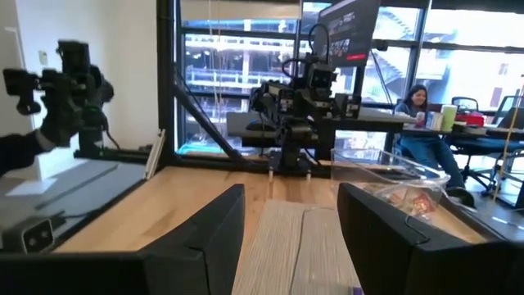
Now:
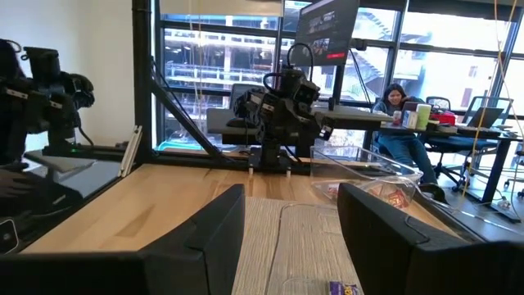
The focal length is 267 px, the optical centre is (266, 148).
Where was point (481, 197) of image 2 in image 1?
[513, 203]
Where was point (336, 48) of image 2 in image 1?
[357, 49]
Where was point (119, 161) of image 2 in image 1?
[143, 163]
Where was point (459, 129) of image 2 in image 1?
[489, 131]
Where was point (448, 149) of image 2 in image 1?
[476, 151]
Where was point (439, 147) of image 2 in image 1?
[466, 150]
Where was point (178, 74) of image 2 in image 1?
[198, 78]
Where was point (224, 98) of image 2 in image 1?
[243, 101]
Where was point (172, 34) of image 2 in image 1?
[192, 39]
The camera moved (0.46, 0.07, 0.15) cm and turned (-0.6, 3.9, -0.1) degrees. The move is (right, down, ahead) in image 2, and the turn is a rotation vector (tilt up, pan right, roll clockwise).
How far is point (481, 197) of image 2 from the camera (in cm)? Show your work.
In image 1: (513, 203)
Lens distortion: small
Without the rotation = (513, 203) rotated by (0.6, -3.9, 0.1) degrees = (481, 197)
Disparity in x = 481 - 481 = 0 px, too small to triangulate
Depth by eye ≈ 289.0 cm
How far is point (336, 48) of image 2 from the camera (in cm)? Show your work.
In image 1: (357, 49)
Lens distortion: small
Without the rotation = (357, 49) rotated by (0.6, -3.9, 0.1) degrees = (338, 48)
Disparity in x = 338 - 336 = 2 px, too small to triangulate
Depth by eye ≈ 111.3 cm
